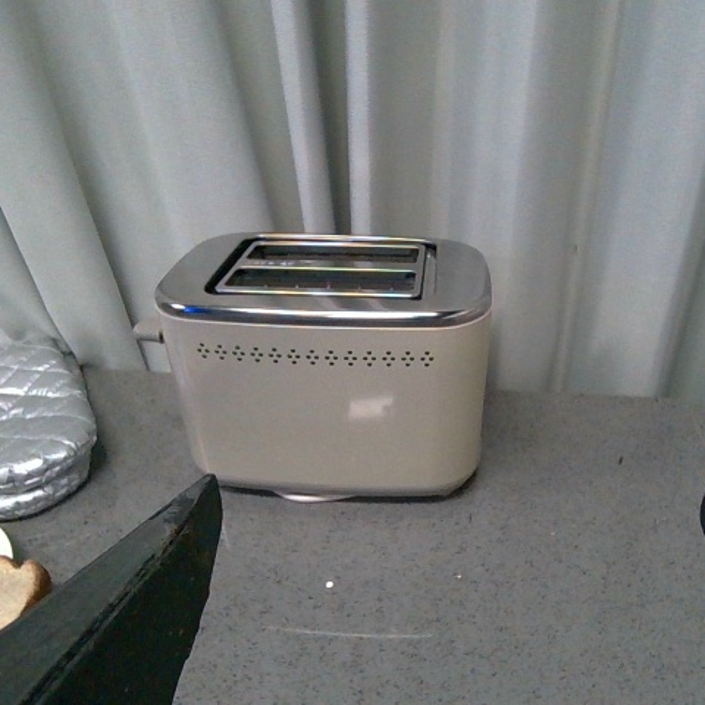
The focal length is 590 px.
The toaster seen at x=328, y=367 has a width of 23.5 cm.
